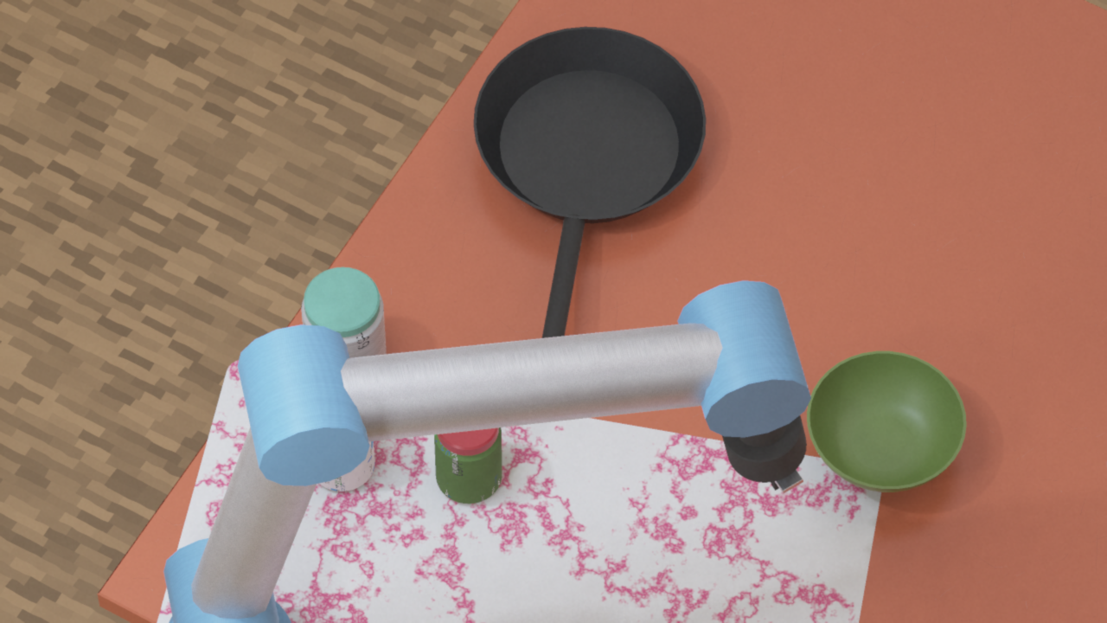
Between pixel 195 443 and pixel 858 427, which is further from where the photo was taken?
pixel 195 443

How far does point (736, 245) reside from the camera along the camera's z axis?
4093 mm

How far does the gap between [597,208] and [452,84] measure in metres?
1.24

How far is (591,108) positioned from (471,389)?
2.506 feet

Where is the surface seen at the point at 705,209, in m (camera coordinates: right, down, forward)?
(0.156, -0.105, 4.116)

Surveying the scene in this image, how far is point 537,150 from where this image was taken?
163.30 inches

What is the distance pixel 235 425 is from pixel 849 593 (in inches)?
24.88

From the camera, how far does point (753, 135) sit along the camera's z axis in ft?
13.66

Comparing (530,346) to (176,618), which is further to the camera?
(176,618)

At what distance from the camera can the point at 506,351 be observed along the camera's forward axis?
349.7 centimetres

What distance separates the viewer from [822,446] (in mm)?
3938

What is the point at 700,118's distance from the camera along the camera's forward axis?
4.13 metres

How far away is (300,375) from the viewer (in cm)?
343.2

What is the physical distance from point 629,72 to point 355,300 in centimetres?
46.8

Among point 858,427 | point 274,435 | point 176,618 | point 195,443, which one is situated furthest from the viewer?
point 195,443

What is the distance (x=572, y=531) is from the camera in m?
3.92

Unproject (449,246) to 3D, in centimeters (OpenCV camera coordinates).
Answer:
(-10.7, -6.7, 409.1)
